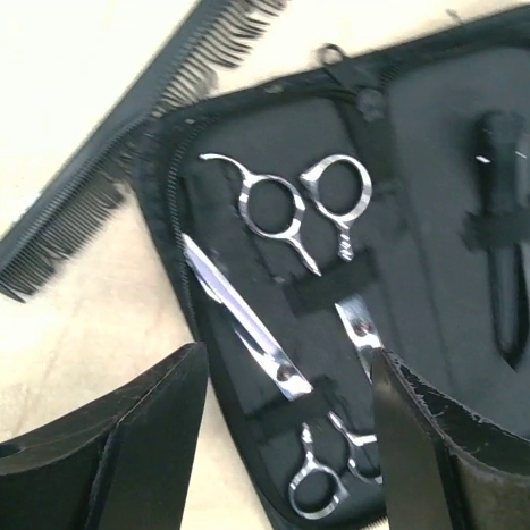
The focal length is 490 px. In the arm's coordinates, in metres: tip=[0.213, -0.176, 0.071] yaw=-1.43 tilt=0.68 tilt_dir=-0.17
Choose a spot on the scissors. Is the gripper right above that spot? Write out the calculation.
Scissors: at (275, 362)
Going straight down, the gripper lands at: (258, 305)
Gap right in the image ≈ 0.007 m
Gap up in the image ≈ -0.026 m
Image right, in the arm's axes = (cos(yaw), sin(yaw)) = (cos(-1.43), sin(-1.43)) = (0.140, -0.990)
Image up, in the arm's axes = (-sin(yaw), cos(yaw)) = (0.990, 0.140)
Move = gap right × image right + gap up × image up = 0.007 × (0.140, -0.990) + (-0.026) × (0.990, 0.140) = (-0.025, -0.011) m
New position = tip + move = (0.213, -0.176) + (-0.025, -0.011) = (0.188, -0.187) m
Length of the move = √((-0.025)² + (-0.011)²) = 0.027 m
Lined up (within 0.02 m)? 0.027 ≥ 0.02, so no
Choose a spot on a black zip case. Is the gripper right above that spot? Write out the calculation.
Black zip case: at (397, 107)
Going straight down, the gripper lands at: (258, 305)
Gap right in the image ≈ 0.059 m
Gap up in the image ≈ 0.083 m
Image right, in the arm's axes = (cos(yaw), sin(yaw)) = (cos(-1.43), sin(-1.43)) = (0.140, -0.990)
Image up, in the arm's axes = (-sin(yaw), cos(yaw)) = (0.990, 0.140)
Move = gap right × image right + gap up × image up = 0.059 × (0.140, -0.990) + 0.083 × (0.990, 0.140) = (0.090, -0.047) m
New position = tip + move = (0.213, -0.176) + (0.090, -0.047) = (0.303, -0.223) m
Length of the move = √(0.090² + (-0.047)²) = 0.102 m
Lined up (within 0.02 m)? 0.102 ≥ 0.02, so no
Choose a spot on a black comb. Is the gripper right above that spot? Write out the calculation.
Black comb: at (208, 48)
Going straight down, the gripper lands at: (258, 305)
Gap right in the image ≈ -0.017 m
Gap up in the image ≈ 0.101 m
Image right, in the arm's axes = (cos(yaw), sin(yaw)) = (cos(-1.43), sin(-1.43)) = (0.140, -0.990)
Image up, in the arm's axes = (-sin(yaw), cos(yaw)) = (0.990, 0.140)
Move = gap right × image right + gap up × image up = -0.017 × (0.140, -0.990) + 0.101 × (0.990, 0.140) = (0.098, 0.031) m
New position = tip + move = (0.213, -0.176) + (0.098, 0.031) = (0.311, -0.145) m
Length of the move = √(0.098² + 0.031²) = 0.103 m
Lined up (within 0.02 m)? 0.103 ≥ 0.02, so no
